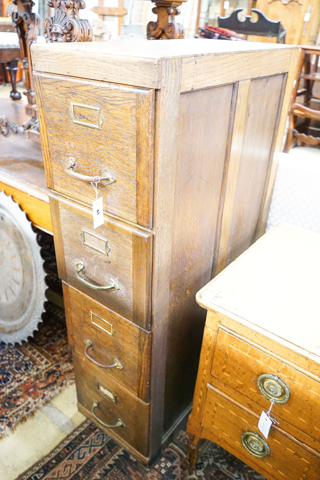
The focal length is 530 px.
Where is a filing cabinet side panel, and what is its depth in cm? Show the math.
Position in the image: (195, 230)
Edge pixels: (166, 429), (209, 89)
Size in pixels = √((209 − 166)² + (429 − 89)²) = 343 px
Actual size ≈ 104.0 cm
Depth = focal length × actual size ÷ size in pixels = 530 × 104.0 ÷ 343 = 160.7 cm
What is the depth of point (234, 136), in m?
1.584
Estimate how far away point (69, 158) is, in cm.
148.4
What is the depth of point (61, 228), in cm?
167.5
